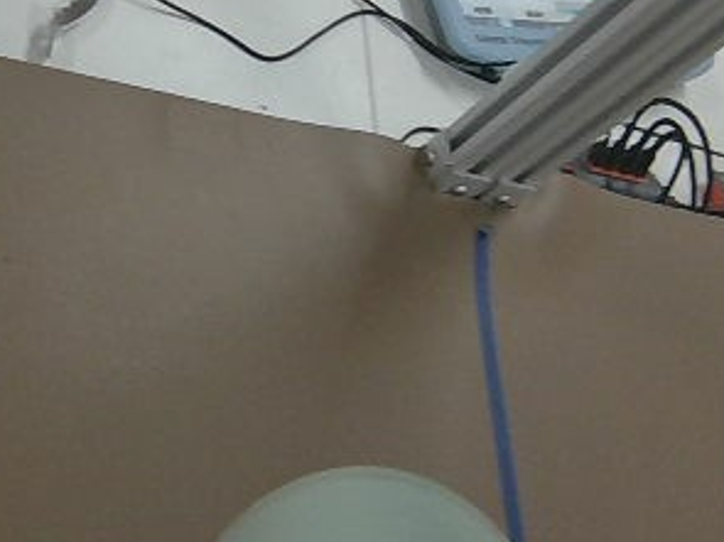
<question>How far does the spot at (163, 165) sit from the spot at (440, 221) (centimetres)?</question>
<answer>about 17.1 centimetres</answer>
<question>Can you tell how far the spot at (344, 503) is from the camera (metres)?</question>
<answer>about 0.191 metres</answer>
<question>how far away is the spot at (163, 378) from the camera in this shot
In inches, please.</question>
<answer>about 21.3 inches</answer>
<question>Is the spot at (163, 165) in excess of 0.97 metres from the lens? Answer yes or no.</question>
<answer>no</answer>
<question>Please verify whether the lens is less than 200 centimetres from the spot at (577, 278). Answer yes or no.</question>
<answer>yes</answer>
